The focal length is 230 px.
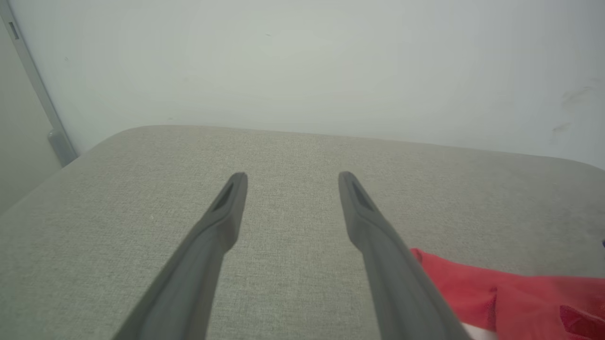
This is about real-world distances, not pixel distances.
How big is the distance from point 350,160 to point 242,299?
264 mm

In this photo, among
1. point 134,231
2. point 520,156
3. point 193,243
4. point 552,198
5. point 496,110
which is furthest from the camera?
point 496,110

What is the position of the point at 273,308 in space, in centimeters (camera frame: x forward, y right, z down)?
(19.1, -2.3, 12.4)

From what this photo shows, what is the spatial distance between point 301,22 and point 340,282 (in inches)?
20.49

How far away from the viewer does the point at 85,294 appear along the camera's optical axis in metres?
0.186

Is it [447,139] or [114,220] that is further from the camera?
[447,139]

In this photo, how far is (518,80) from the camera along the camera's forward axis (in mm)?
567

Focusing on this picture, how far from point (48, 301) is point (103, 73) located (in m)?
0.619

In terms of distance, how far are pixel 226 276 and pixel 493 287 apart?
9.86 inches

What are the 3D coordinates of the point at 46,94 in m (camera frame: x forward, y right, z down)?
(0.619, -0.727, -0.191)

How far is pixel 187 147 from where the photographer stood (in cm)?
39.2

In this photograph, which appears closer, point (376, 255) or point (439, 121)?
point (376, 255)

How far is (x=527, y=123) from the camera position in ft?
2.066

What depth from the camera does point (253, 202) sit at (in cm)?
28.8

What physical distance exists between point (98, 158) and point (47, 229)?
152 millimetres

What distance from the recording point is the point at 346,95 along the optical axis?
599mm

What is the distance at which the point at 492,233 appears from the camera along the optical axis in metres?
0.271

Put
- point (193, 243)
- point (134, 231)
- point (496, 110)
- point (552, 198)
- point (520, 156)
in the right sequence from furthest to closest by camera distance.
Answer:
point (496, 110) > point (520, 156) > point (552, 198) > point (134, 231) > point (193, 243)

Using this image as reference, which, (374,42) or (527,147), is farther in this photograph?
(527,147)

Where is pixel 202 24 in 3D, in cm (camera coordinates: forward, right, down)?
(52.0, -22.5, -31.2)

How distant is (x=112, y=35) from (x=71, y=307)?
616 millimetres

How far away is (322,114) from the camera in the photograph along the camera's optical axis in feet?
2.062

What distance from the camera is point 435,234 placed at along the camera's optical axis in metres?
0.265
